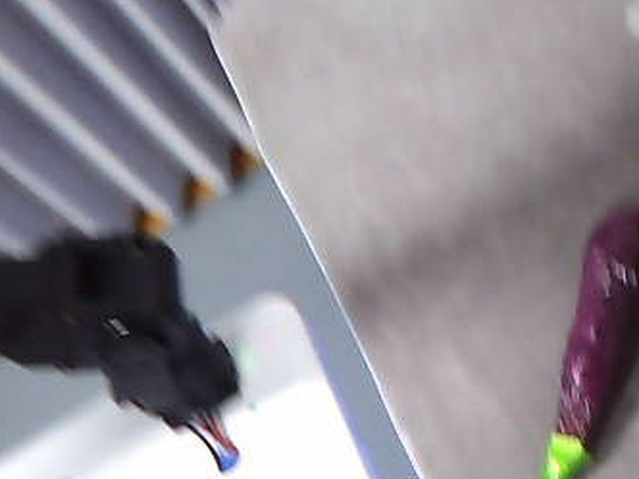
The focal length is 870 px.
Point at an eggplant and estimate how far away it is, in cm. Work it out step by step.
Position in the image: (601, 339)
Edges: (578, 477), (634, 206)
Size in pixels = √((634 − 578)² + (477 − 206)²) = 277 px
True size ≈ 15.8 cm
Depth = focal length × true size / size in pixels = 870 × 15.8 / 277 = 49.6 cm
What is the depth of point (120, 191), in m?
1.79
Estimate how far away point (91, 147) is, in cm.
163.4
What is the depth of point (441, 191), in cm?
59.5
